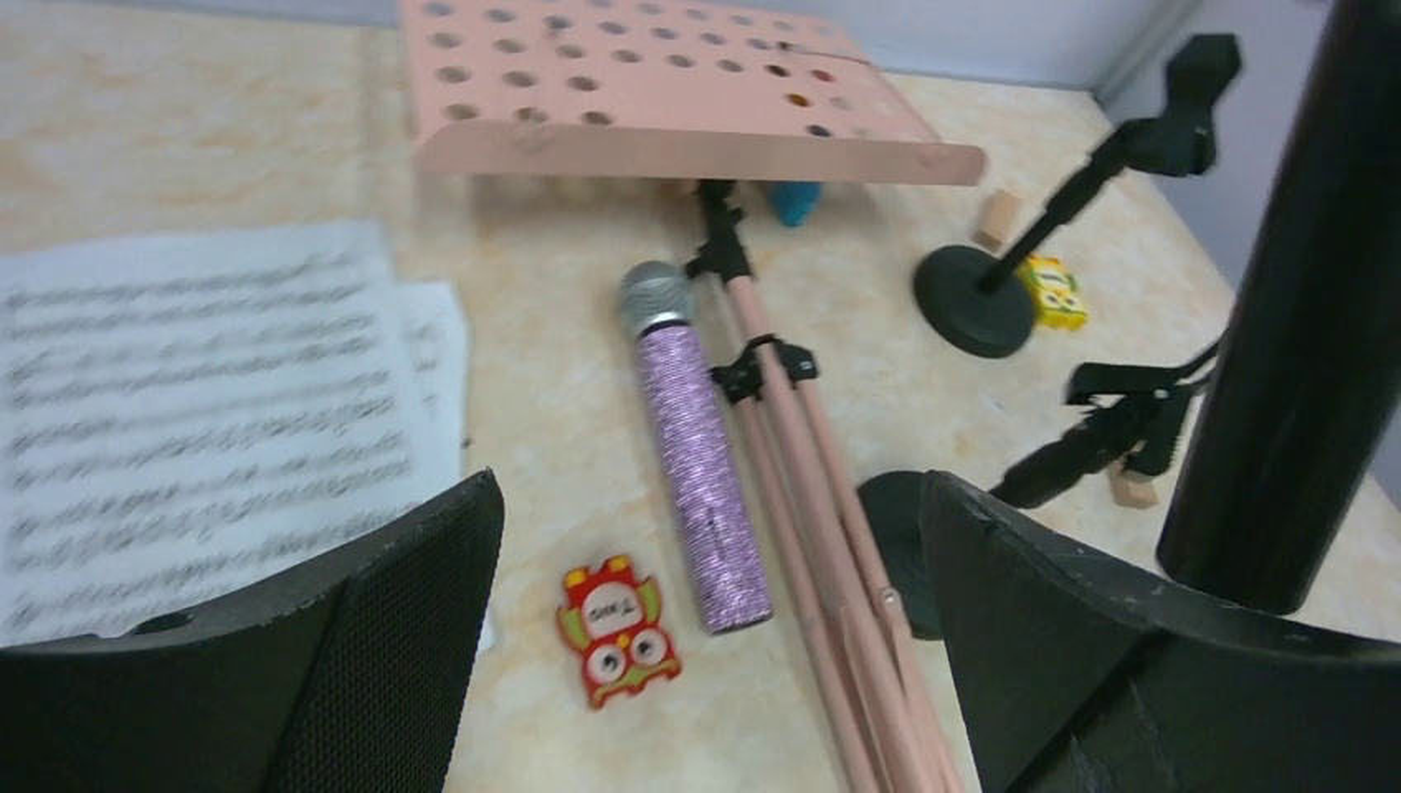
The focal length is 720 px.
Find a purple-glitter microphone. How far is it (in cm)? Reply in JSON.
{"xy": [717, 532], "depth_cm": 39.2}
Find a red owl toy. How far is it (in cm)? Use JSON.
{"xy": [610, 618], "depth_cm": 36.9}
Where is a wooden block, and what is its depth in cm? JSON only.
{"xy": [1000, 207], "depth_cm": 66.6}
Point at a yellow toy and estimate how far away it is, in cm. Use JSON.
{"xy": [1048, 280], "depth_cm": 62.2}
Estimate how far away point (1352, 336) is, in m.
0.15
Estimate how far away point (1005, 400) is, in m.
0.56
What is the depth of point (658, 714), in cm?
37.0
